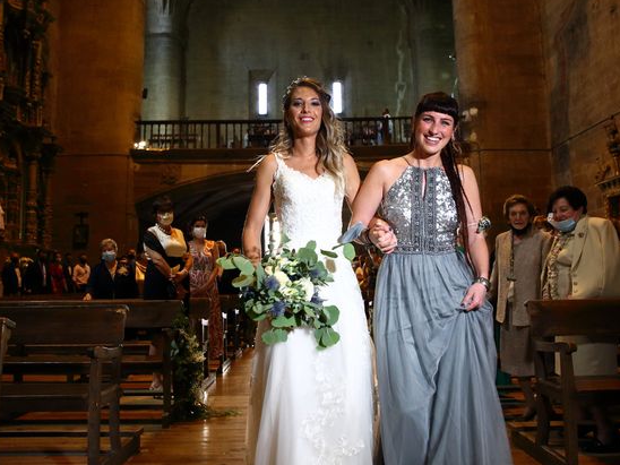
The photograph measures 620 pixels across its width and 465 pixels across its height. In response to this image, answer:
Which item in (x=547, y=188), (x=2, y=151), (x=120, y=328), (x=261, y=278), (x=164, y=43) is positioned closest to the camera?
(x=261, y=278)

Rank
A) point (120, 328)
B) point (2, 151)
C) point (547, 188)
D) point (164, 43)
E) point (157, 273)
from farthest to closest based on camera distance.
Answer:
point (164, 43), point (547, 188), point (2, 151), point (157, 273), point (120, 328)

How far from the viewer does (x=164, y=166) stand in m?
15.2

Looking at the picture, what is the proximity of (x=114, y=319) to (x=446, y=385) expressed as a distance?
84.1 inches

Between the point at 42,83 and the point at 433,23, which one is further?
the point at 433,23

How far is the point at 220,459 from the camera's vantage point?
12.0ft

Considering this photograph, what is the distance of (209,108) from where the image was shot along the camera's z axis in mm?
23127

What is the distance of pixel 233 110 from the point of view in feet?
75.9

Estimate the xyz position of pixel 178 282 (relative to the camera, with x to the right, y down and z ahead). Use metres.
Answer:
(-1.30, 0.49, 5.84)

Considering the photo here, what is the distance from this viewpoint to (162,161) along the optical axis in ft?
49.8

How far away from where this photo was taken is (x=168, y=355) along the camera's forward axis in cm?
467

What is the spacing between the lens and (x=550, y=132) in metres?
15.4

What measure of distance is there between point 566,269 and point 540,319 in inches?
26.8

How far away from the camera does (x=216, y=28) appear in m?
23.4

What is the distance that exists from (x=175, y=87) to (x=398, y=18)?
931 cm

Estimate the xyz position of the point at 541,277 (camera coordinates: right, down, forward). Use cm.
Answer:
(165, 32, 429)

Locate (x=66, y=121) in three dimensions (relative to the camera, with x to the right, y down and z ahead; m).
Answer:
(-6.31, -2.87, 15.23)

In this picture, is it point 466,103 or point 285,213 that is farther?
point 466,103

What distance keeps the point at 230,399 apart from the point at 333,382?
3472 millimetres

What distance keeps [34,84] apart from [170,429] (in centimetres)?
1113

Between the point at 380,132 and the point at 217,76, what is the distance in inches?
341

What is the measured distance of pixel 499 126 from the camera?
15.5 metres

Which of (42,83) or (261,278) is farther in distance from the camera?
(42,83)
